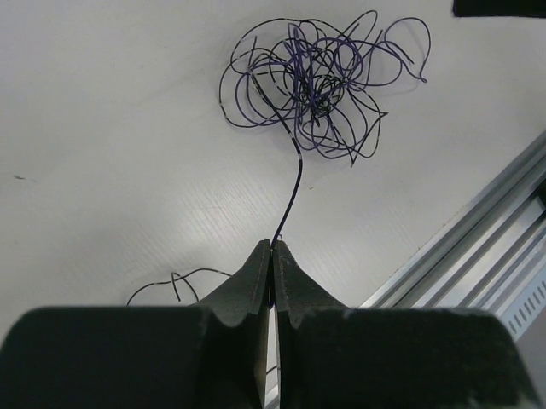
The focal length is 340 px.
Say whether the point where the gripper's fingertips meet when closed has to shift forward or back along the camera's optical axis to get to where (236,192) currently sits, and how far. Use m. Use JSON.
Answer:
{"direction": "forward", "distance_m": 0.159}

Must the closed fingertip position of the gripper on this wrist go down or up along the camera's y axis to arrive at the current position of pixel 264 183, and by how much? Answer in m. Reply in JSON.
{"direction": "up", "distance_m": 0.046}

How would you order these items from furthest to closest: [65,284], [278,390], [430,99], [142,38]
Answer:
[430,99] > [142,38] > [65,284] > [278,390]

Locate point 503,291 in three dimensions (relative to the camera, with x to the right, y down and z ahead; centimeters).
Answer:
(28.6, 9.2, 38.6)

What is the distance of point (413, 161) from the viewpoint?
364mm

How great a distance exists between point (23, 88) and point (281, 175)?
0.743 ft

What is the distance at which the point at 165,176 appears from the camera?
29.3cm

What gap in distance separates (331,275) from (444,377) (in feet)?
1.012

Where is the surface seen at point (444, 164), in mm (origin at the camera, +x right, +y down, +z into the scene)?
(209, -57, 376)

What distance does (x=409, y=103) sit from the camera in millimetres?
368

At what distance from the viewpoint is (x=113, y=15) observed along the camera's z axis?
0.295 meters

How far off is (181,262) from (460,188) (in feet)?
1.063

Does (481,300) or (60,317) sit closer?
(60,317)

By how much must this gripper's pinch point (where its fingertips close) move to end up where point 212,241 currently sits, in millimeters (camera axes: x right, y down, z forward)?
(-45, 8, 150)

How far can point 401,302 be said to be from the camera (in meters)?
0.352

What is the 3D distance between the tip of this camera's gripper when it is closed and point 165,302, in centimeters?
17.0

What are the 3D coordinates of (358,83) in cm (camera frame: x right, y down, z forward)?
(10.2, -14.0, 35.2)

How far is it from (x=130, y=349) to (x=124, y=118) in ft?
0.968

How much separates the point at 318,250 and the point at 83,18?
297 mm

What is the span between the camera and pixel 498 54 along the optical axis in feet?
1.312

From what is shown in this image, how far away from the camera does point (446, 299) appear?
1.196 ft

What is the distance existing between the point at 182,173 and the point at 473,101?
358 mm

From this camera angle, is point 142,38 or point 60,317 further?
point 142,38

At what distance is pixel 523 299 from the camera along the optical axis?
1.287 ft

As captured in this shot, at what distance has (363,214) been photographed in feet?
1.125

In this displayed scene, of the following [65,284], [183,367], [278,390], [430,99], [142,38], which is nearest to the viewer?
[183,367]

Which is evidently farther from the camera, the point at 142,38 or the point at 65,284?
the point at 142,38
